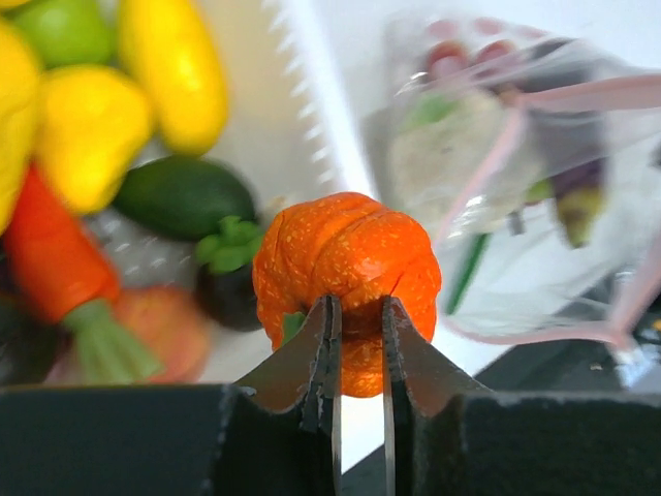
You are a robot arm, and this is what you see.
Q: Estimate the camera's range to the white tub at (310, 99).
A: 8.9 in
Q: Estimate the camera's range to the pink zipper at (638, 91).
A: 7.6 in
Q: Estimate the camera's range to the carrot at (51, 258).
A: 9.3 in
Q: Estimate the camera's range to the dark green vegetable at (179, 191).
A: 11.3 in
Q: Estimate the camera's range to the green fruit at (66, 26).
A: 10.6 in
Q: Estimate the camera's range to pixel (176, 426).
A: 1.3 in
